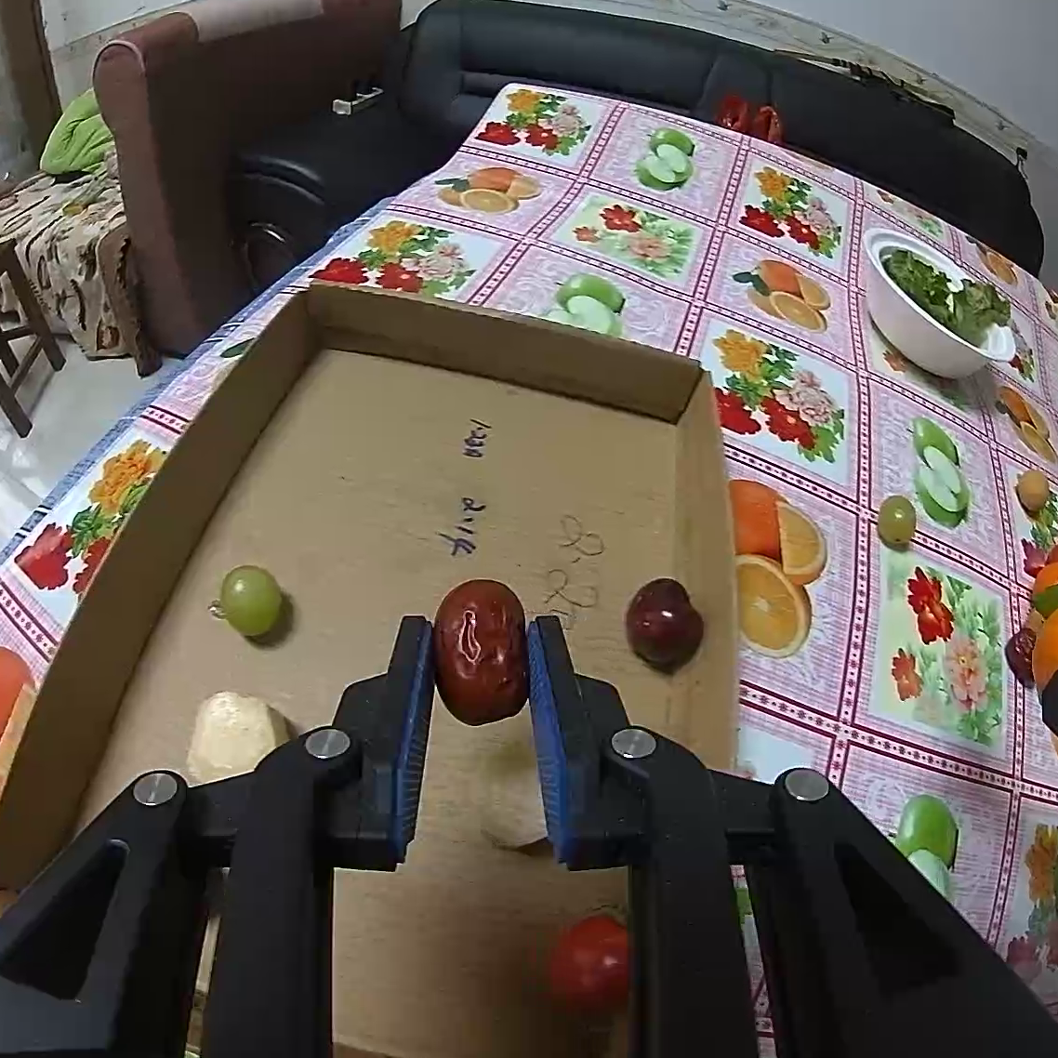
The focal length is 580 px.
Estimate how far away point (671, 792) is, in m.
0.066
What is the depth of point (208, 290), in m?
1.268
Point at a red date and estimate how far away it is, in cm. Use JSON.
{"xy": [481, 663], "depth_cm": 11.0}
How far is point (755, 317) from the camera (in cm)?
33.9
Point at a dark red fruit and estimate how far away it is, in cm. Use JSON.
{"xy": [662, 623], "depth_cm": 18.5}
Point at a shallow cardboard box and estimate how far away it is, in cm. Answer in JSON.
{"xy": [507, 361], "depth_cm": 27.5}
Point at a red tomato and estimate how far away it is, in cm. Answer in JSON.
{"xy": [588, 960], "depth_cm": 11.2}
